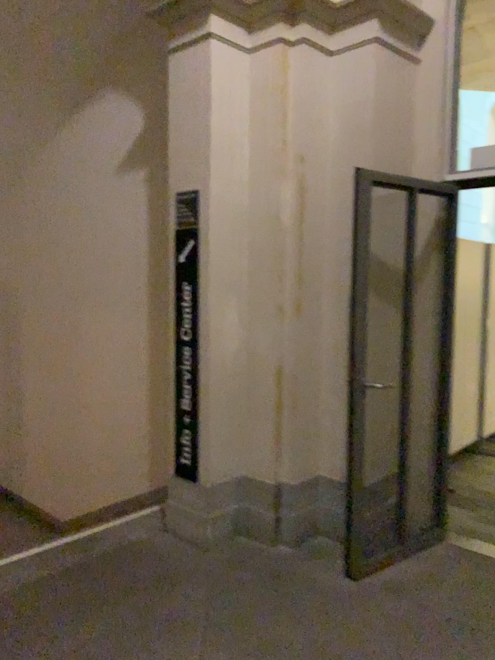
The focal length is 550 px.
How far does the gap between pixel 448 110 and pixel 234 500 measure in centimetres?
268

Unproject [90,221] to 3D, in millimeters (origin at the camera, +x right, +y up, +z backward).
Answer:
(-1297, 871, -4539)

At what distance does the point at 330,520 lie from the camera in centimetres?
339

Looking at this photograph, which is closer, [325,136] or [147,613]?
[147,613]

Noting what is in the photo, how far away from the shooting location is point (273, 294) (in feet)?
10.6

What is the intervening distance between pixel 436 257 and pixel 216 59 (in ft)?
5.68

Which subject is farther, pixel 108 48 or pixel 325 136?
pixel 108 48

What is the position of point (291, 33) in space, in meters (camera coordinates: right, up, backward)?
(0.24, 1.65, -3.10)

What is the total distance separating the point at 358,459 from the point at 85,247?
2.88 metres

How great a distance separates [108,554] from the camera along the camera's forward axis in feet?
10.3

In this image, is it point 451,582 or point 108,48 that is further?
point 108,48

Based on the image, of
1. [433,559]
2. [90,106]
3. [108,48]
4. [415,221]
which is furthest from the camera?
[90,106]

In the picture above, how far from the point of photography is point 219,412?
130 inches

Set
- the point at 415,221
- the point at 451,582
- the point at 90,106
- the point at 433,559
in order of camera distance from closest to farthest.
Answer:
the point at 451,582, the point at 433,559, the point at 415,221, the point at 90,106

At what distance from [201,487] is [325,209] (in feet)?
5.90

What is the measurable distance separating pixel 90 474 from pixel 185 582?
6.84 feet

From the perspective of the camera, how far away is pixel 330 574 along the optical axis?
2959mm

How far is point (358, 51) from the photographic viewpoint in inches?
123

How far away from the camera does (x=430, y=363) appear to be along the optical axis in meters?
3.43

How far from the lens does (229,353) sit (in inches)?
130

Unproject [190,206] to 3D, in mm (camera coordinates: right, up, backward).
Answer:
(-332, 701, -3188)

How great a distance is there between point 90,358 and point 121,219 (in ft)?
3.88

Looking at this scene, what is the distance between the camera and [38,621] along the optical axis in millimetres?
2535
